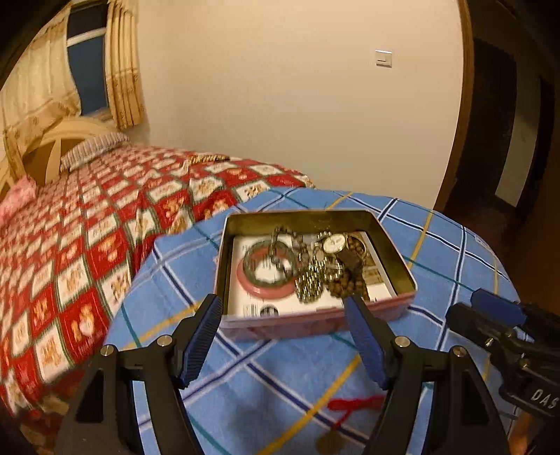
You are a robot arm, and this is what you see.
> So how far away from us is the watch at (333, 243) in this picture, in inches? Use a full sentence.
The watch at (333, 243) has a depth from the camera of 10.2 in.
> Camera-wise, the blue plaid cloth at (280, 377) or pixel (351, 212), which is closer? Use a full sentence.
Weighing the blue plaid cloth at (280, 377) against pixel (351, 212) for camera distance, the nearer is the blue plaid cloth at (280, 377).
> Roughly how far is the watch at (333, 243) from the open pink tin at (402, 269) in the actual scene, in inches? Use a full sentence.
From the watch at (333, 243) to the open pink tin at (402, 269) it is 3.6 in.
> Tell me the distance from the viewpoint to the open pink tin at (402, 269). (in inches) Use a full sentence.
Looking through the camera, the open pink tin at (402, 269) is about 8.2 in away.
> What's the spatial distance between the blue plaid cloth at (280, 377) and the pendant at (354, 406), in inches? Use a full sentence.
The blue plaid cloth at (280, 377) and the pendant at (354, 406) sit about 2.8 in from each other.
